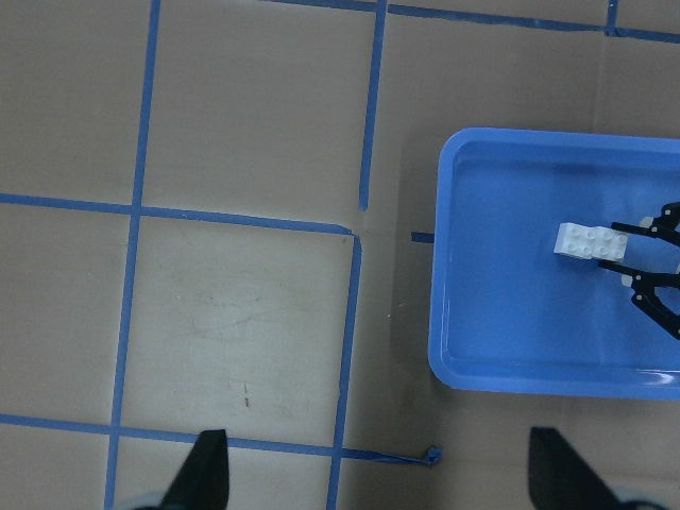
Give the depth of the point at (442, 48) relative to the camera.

~52.4 cm.

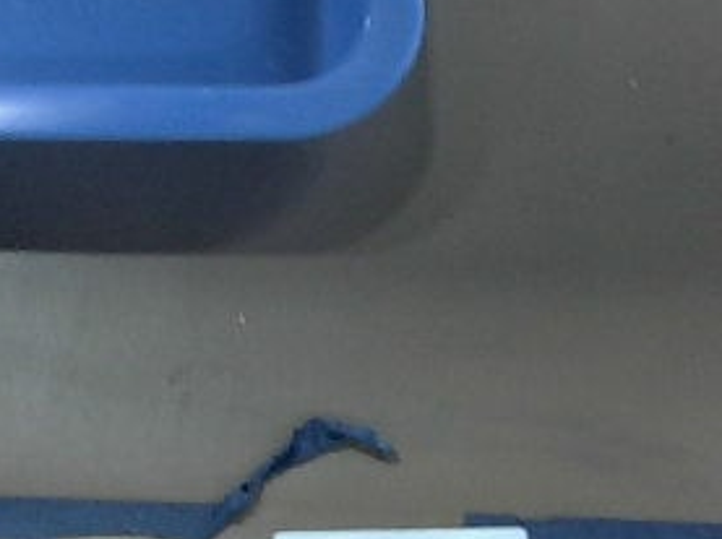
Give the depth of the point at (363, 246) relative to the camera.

~30.5 cm.

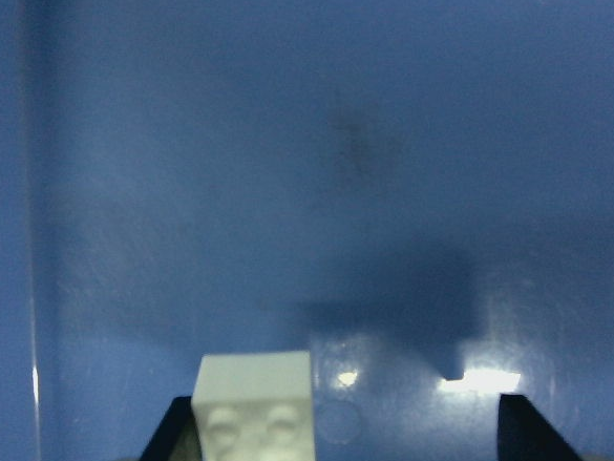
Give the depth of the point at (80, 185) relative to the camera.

~16.6 cm.

